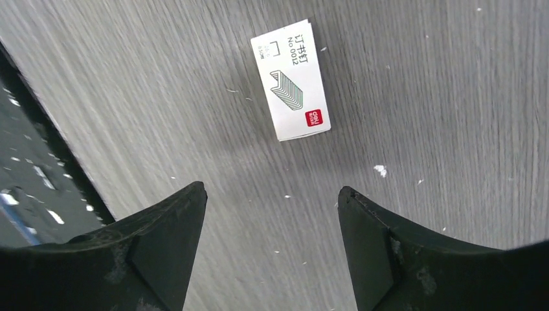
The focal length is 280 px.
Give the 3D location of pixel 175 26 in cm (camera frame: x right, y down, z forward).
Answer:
(-5.4, -7.0, 14.9)

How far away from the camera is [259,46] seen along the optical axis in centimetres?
13.7

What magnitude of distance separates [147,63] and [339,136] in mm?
119

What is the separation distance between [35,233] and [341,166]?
236 millimetres

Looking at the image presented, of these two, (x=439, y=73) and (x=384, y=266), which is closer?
(x=384, y=266)

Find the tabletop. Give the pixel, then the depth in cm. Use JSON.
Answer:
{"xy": [453, 97], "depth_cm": 15.7}

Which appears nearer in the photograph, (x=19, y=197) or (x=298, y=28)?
(x=298, y=28)

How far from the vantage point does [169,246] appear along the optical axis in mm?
99

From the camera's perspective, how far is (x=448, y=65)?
15.0 cm

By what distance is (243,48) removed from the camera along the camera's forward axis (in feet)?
0.499

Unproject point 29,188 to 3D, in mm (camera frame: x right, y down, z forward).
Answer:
(-176, 23, 198)

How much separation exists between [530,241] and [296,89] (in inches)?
7.84

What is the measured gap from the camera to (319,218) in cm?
19.5

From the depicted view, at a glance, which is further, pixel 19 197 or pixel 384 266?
pixel 19 197

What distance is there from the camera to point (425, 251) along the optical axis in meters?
0.062

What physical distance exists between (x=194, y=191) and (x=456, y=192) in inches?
6.47

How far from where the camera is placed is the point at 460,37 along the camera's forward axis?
144 mm

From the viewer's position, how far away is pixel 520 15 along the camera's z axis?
0.139 meters
